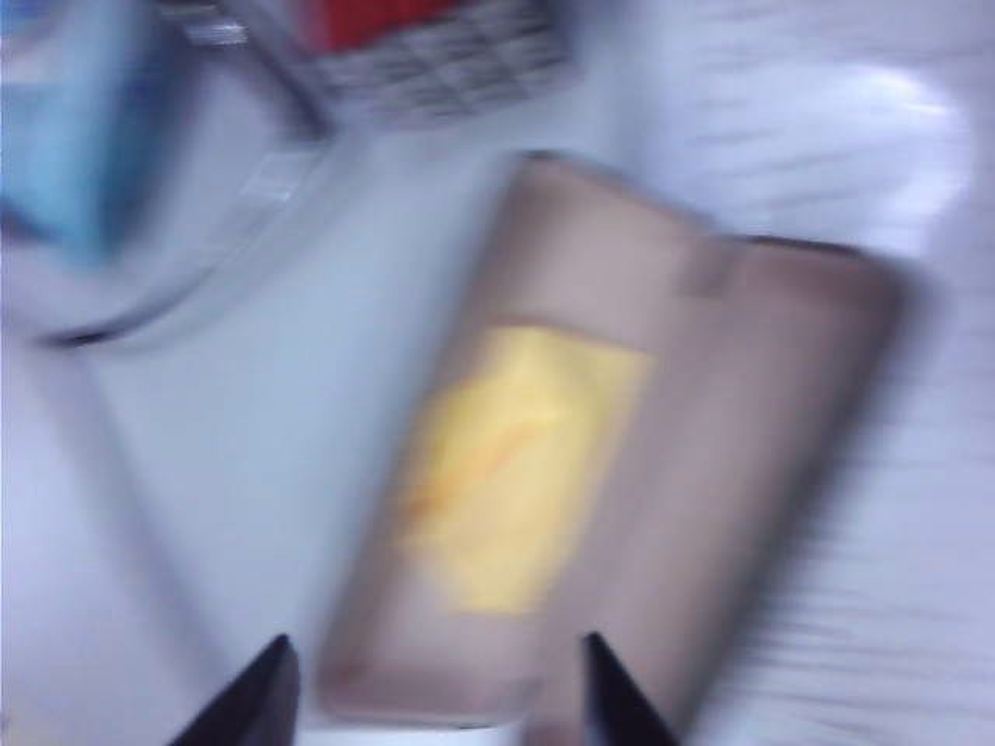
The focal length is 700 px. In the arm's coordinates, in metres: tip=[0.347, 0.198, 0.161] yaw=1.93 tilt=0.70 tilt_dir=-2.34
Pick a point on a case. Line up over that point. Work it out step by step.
Case: at (622, 451)
Where the gripper would land: (621, 527)
Error right in the picture: about 0.000 m
Error up in the picture: about 0.022 m
Picture right, in the arm's axes = (cos(yaw), sin(yaw)) = (cos(1.93), sin(1.93)) = (-0.352, 0.936)
Picture up, in the arm's axes = (-sin(yaw), cos(yaw)) = (-0.936, -0.352)
Move = error right * picture right + error up * picture up = 0.000 * (-0.352, 0.936) + 0.022 * (-0.936, -0.352) = (-0.021, -0.008) m
Target = tip + move = (0.347, 0.198) + (-0.021, -0.008) = (0.326, 0.190) m
Length of the move = sqrt((-0.021)^2 + (-0.008)^2) = 0.022 m
Lined up before moving (within 0.02 m)? 0.022 >= 0.02, so no
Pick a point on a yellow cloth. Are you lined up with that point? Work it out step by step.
Yellow cloth: at (513, 468)
Where the gripper would land: (621, 527)
Error right in the picture: about -0.031 m
Error up in the picture: about 0.017 m
Picture right, in the arm's axes = (cos(yaw), sin(yaw)) = (cos(1.93), sin(1.93)) = (-0.352, 0.936)
Picture up, in the arm's axes = (-sin(yaw), cos(yaw)) = (-0.936, -0.352)
Move = error right * picture right + error up * picture up = -0.031 * (-0.352, 0.936) + 0.017 * (-0.936, -0.352) = (-0.005, -0.035) m
Target = tip + move = (0.347, 0.198) + (-0.005, -0.035) = (0.342, 0.163) m
Length of the move = sqrt((-0.005)^2 + (-0.035)^2) = 0.035 m
Lined up (within 0.02 m)? 0.035 >= 0.02, so no
